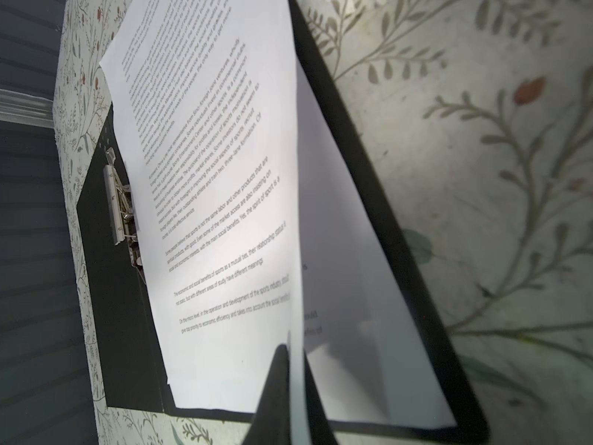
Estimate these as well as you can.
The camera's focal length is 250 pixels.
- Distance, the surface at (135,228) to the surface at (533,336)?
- 271 mm
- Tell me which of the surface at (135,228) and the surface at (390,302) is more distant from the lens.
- the surface at (135,228)
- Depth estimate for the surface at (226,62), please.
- 133 mm
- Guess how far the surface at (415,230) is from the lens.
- 83 mm
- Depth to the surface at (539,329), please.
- 66 mm
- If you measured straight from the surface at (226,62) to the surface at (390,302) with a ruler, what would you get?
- 137 mm
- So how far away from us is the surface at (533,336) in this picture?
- 67 mm
